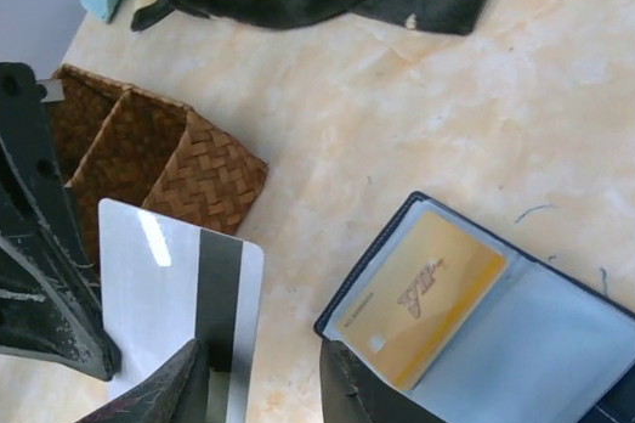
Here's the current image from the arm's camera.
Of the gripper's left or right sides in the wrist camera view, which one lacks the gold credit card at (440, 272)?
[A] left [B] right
A
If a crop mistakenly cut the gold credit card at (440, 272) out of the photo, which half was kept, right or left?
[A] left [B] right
A
